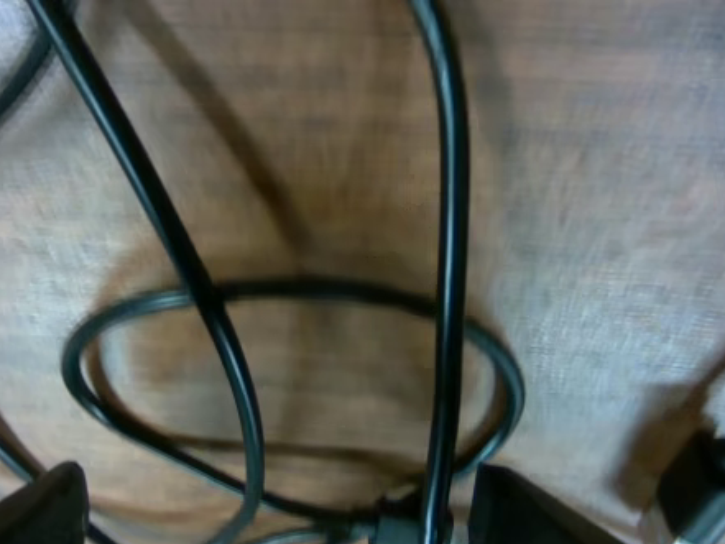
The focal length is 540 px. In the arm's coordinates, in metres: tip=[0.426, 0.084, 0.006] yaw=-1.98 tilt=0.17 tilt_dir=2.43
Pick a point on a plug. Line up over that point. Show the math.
Plug: at (707, 490)
Where the gripper would land: (290, 423)
Gap right in the image ≈ 0.074 m
Gap up in the image ≈ 0.003 m
Image right, in the arm's axes = (cos(yaw), sin(yaw)) = (cos(-1.98), sin(-1.98)) = (-0.398, -0.917)
Image up, in the arm's axes = (-sin(yaw), cos(yaw)) = (0.917, -0.398)
Move = gap right × image right + gap up × image up = 0.074 × (-0.398, -0.917) + 0.003 × (0.917, -0.398) = (-0.027, -0.069) m
Target = tip + move = (0.426, 0.084) + (-0.027, -0.069) = (0.399, 0.015) m
Distance to move = √((-0.027)² + (-0.069)²) = 0.074 m
Lined up before the move (within 0.02 m)? 0.074 ≥ 0.02, so no
